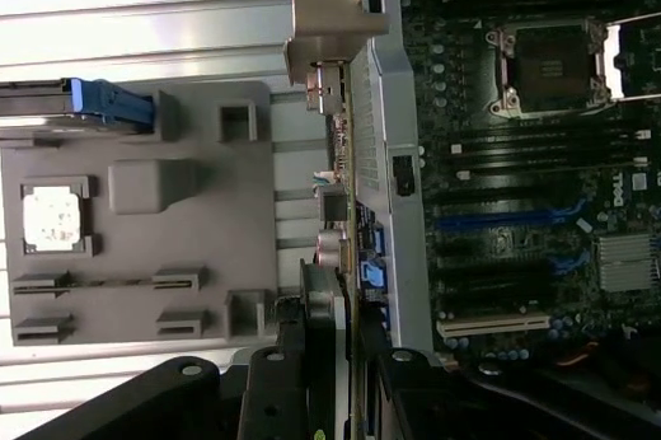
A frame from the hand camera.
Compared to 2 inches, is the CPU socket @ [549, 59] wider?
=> yep
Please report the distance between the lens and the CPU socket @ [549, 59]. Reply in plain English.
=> As far as I can tell, the CPU socket @ [549, 59] is 15.3 inches from the camera.
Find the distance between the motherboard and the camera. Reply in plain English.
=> Relative to the camera, the motherboard sits at a depth of 15.5 inches.
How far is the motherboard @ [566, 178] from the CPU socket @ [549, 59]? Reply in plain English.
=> Taking depth into account, the motherboard @ [566, 178] and the CPU socket @ [549, 59] are 3.7 inches apart.
